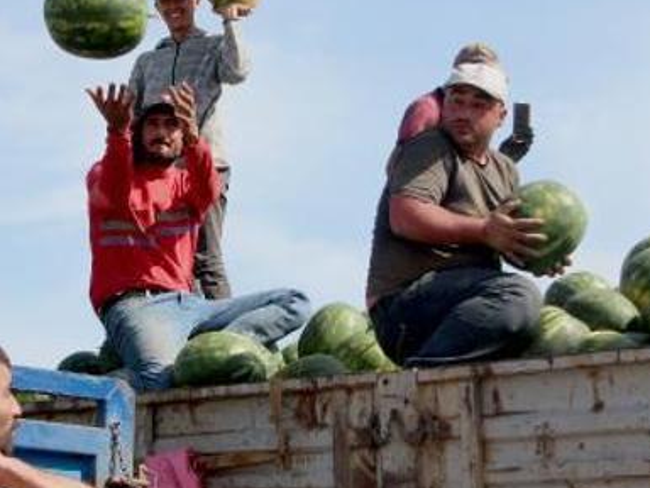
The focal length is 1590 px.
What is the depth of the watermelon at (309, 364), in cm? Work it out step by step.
Opposite edges: (280, 373), (346, 368)
Real size ≈ 30.5 cm
Size in pixels = √((346 − 280)² + (373 − 368)²) = 66 px
Distance = focal length × real size / size in pixels = 1590 × 30.5 / 66 = 734.8 cm
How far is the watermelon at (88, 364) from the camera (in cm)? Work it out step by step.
Opposite edges: (60, 361), (113, 367)
Real size ≈ 28.2 cm
Size in pixels = √((113 − 60)² + (367 − 361)²) = 53 px
Distance = focal length × real size / size in pixels = 1590 × 28.2 / 53 = 846.0 cm
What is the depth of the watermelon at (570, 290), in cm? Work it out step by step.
Opposite edges: (545, 302), (599, 275)
Real size ≈ 30.0 cm
Size in pixels = √((599 − 545)² + (302 − 275)²) = 60 px
Distance = focal length × real size / size in pixels = 1590 × 30.0 / 60 = 795.0 cm
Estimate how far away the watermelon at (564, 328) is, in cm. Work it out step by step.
Opposite edges: (536, 330), (591, 330)
Real size ≈ 23.5 cm
Size in pixels = 591 − 536 = 55 px
Distance = focal length × real size / size in pixels = 1590 × 23.5 / 55 = 679.4 cm
